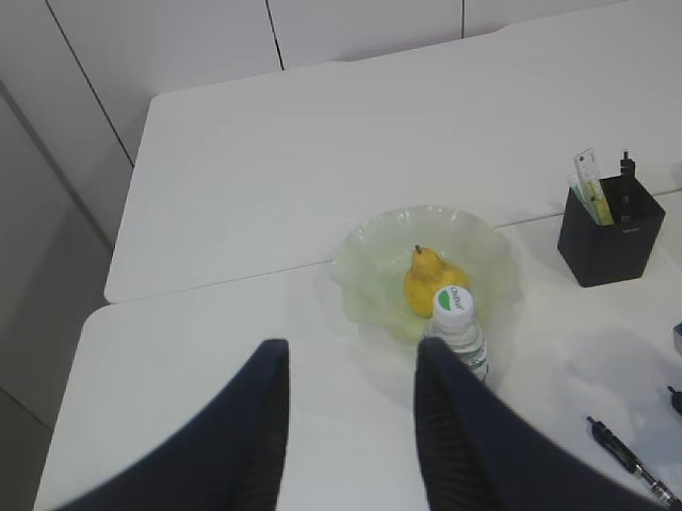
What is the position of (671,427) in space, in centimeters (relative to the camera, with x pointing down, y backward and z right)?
(17.8, -49.7, 31.0)

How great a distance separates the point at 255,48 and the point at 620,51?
28.35 inches

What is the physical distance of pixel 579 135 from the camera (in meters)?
0.84

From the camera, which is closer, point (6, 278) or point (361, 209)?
point (361, 209)

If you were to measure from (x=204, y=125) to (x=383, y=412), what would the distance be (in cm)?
70.6

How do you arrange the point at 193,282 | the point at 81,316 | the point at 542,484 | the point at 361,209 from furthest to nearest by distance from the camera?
1. the point at 81,316
2. the point at 361,209
3. the point at 193,282
4. the point at 542,484

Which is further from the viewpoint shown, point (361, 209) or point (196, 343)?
point (361, 209)

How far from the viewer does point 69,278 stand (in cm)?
128.2

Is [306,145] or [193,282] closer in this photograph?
[193,282]

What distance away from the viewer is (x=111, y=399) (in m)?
0.61

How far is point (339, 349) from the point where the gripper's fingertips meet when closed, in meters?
0.50

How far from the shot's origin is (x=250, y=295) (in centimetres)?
69.6

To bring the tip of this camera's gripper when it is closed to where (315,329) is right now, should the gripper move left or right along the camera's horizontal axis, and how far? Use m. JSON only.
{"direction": "left", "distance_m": 0.034}

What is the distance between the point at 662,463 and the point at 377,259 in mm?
365

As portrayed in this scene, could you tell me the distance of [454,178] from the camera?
2.652 ft

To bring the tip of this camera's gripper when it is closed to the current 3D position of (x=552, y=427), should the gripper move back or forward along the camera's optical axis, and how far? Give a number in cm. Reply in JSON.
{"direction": "forward", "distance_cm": 39.3}

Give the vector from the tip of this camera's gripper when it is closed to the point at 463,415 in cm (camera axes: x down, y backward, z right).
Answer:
(-0.3, 3.5, 1.7)

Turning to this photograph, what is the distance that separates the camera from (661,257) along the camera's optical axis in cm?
64.4

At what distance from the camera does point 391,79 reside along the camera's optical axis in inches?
41.55

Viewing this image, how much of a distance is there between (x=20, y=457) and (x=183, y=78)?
900mm

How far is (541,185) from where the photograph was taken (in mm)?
768

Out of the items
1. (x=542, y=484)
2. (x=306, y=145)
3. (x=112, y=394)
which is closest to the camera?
(x=542, y=484)

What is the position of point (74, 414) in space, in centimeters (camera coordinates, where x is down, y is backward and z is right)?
(20.2, -60.4, -30.6)

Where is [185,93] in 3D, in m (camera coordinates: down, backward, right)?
(-0.316, -1.144, -0.339)

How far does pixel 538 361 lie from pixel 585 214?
17.0 cm

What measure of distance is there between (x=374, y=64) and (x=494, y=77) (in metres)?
0.26

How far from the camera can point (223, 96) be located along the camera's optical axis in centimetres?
110.8
